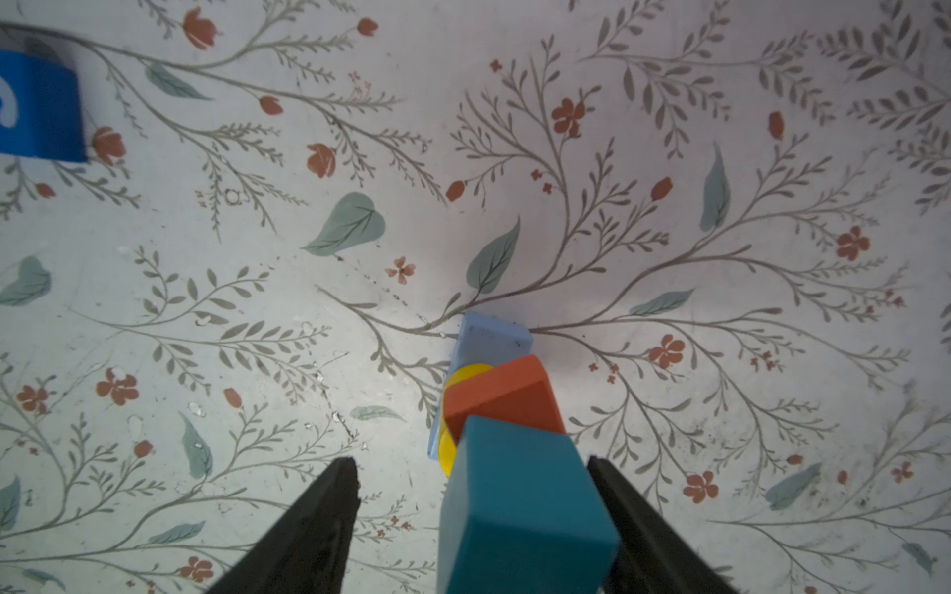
The light blue block @ column 492, row 337: how far in front of the fingers, along the direction the hand points?
A: 0.05 m B: 0.02 m
A
How far do I shift left or right to line up with the orange block @ column 501, row 396? I need it in meters. A rough figure will do.
right: 0.01 m
How big is the sideways gap from the hand to the light blue block @ column 492, row 337, and which way? I need it in meters. A rough figure will do.
right: 0.01 m
How far from the tips of my gripper is the teal block @ column 519, row 504?
A: 0.08 m B: 0.16 m C: 0.04 m
C
Which one, up or down in the camera frame, makes the tool point straight at the orange block @ column 501, row 396?
A: down B: up
B
